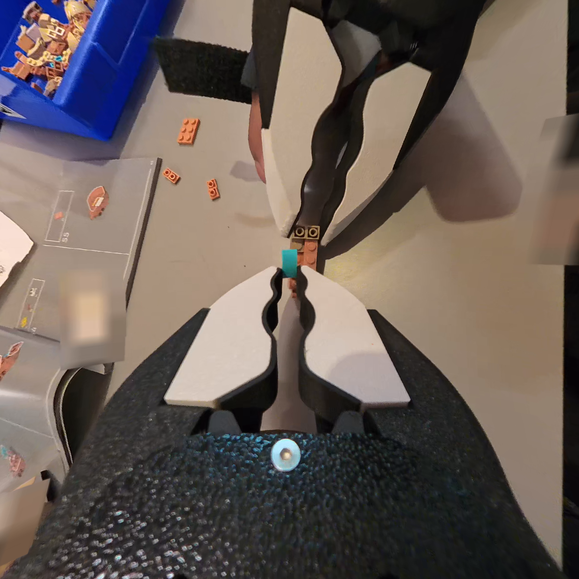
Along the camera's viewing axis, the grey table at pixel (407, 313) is 151 millimeters out.
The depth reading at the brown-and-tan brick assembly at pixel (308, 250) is 151 millimeters.
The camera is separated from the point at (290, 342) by 168 millimeters.
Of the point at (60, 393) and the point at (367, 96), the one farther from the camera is the point at (60, 393).
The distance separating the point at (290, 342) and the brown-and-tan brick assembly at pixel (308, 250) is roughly 64 millimeters.
